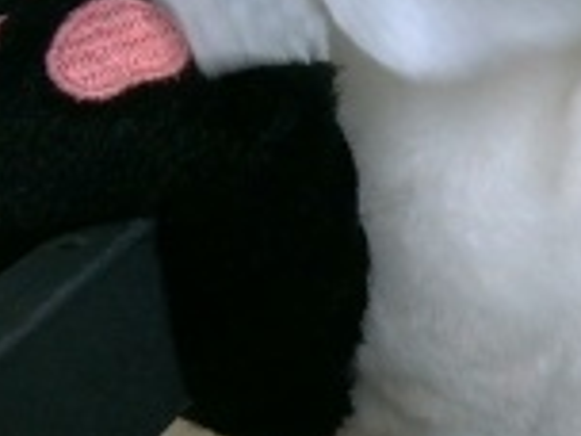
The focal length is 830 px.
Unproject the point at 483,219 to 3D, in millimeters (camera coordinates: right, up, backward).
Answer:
(24, 0, -100)

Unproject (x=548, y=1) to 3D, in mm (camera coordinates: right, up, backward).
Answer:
(30, 26, -94)

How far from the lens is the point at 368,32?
101 mm

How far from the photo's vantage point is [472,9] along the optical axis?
0.098 m

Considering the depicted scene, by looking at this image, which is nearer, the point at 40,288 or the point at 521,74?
the point at 40,288

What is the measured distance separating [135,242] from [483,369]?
0.153 ft

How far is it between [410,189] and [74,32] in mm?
41

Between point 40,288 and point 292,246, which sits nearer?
point 40,288

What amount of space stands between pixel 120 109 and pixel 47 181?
0.038 feet

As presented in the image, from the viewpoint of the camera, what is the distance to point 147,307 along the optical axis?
0.287ft

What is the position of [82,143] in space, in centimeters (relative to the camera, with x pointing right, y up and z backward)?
(-2.1, 0.8, -9.2)

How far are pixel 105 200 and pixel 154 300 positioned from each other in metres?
0.011

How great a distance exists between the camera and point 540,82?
99 mm

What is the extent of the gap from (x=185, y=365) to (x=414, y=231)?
0.102 feet

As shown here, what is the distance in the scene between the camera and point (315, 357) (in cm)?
10.7

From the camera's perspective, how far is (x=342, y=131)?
10.2 cm

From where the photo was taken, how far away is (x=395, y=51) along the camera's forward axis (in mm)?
100

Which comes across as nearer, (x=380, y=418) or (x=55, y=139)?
(x=55, y=139)

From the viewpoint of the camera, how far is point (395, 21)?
101 millimetres

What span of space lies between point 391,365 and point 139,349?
0.036m

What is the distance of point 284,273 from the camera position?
100mm
